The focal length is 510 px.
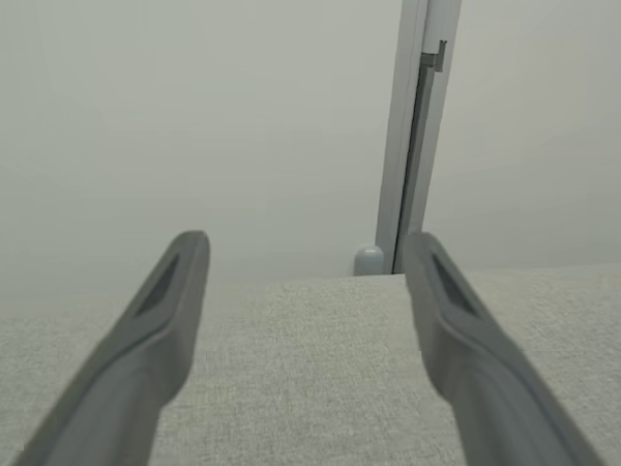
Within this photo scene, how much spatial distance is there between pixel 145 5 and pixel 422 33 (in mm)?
301

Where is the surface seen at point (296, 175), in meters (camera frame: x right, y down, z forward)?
(-0.017, -0.070, 0.614)

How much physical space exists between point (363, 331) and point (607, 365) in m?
0.134

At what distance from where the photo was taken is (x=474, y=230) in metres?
0.692

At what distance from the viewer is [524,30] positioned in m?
0.574

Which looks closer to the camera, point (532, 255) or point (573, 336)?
point (573, 336)

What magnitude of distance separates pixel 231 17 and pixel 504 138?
1.187 feet

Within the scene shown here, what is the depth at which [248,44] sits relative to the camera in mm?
539

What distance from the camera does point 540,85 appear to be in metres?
0.608

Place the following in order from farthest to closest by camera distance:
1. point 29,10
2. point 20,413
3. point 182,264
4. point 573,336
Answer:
1. point 29,10
2. point 573,336
3. point 20,413
4. point 182,264

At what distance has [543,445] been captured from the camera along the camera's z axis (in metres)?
0.061

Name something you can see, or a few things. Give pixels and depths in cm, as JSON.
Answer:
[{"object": "grey post", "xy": [425, 60], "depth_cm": 59.0}]

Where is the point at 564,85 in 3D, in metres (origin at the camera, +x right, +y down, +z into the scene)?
(0.314, -0.182, 0.612)

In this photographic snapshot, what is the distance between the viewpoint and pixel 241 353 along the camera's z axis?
283 mm

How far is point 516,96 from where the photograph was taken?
2.003 ft

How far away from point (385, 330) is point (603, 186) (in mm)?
536

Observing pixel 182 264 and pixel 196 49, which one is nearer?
pixel 182 264

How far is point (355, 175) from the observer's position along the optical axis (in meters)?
0.626
